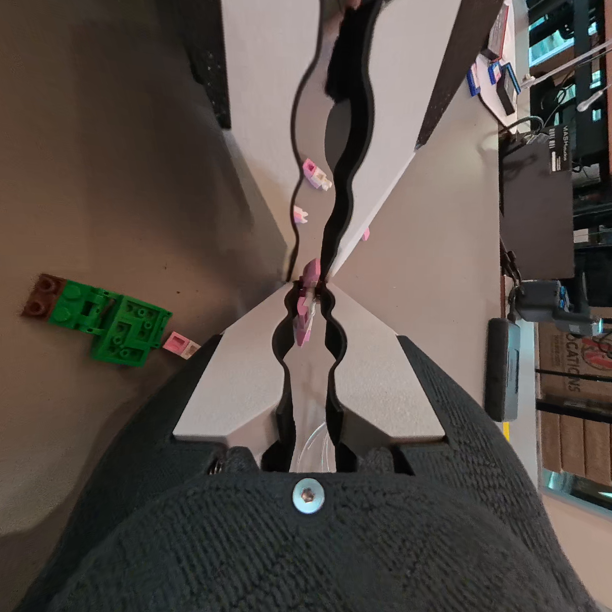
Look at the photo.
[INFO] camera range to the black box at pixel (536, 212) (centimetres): 44.8
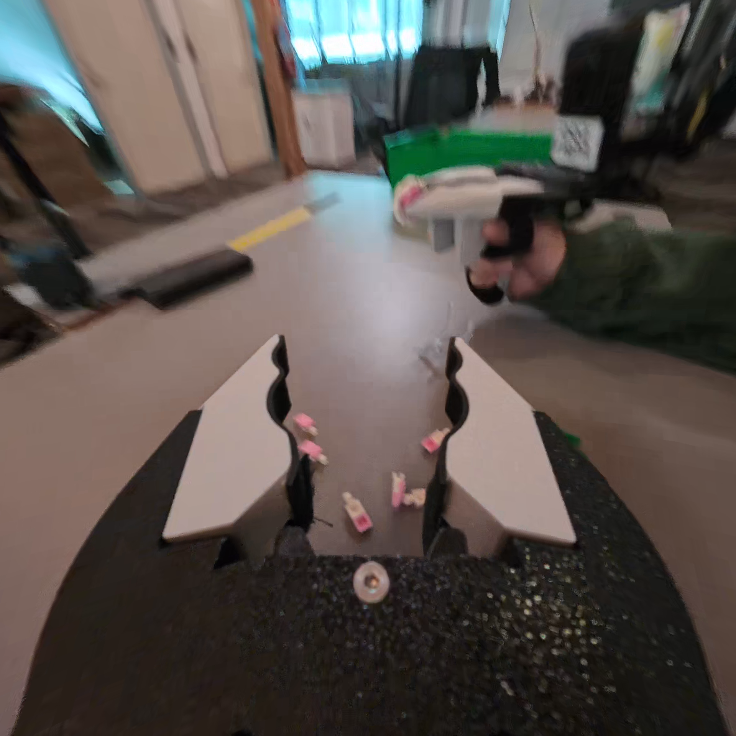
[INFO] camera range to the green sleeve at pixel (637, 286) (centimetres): 25.9
